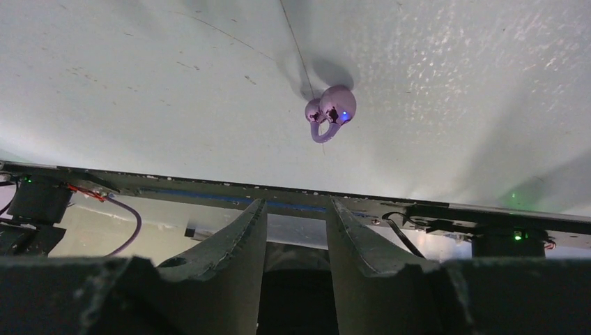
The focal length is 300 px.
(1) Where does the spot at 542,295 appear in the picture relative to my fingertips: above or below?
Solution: Below
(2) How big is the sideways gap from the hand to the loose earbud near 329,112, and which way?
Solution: Right: 1.5 centimeters
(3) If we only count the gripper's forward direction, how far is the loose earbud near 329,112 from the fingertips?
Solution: 2.5 centimeters
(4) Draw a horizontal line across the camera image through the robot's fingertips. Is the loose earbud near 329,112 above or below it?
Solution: Above
